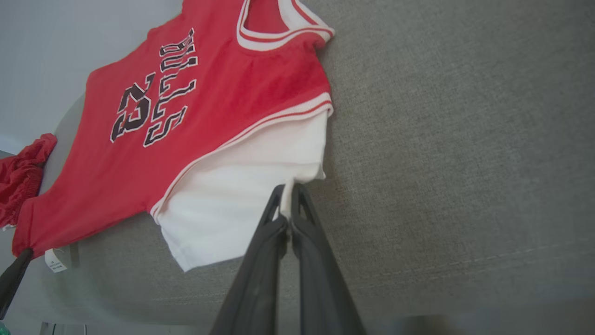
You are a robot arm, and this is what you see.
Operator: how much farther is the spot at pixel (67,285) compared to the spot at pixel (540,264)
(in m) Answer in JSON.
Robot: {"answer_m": 0.163}
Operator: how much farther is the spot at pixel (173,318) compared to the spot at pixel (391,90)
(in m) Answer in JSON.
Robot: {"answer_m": 0.039}
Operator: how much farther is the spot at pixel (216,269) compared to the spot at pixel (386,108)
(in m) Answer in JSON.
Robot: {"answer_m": 0.028}
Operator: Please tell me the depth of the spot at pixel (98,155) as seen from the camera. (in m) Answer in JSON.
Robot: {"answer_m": 0.272}
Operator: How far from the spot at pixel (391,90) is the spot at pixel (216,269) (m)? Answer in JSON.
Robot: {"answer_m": 0.175}
